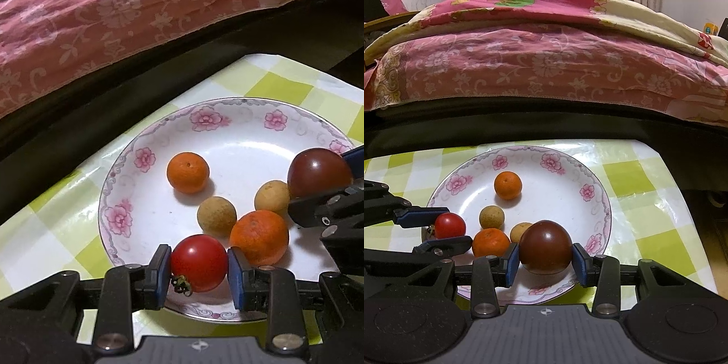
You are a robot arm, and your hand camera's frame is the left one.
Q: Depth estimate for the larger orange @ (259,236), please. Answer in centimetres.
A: 16.3 centimetres
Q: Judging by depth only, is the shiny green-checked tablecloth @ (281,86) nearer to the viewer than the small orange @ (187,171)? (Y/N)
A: N
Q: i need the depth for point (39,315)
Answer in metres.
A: 0.068 metres
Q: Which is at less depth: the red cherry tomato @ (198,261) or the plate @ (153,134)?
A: the red cherry tomato
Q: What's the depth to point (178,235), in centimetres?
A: 20.4 centimetres
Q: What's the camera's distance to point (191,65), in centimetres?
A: 31.1 centimetres
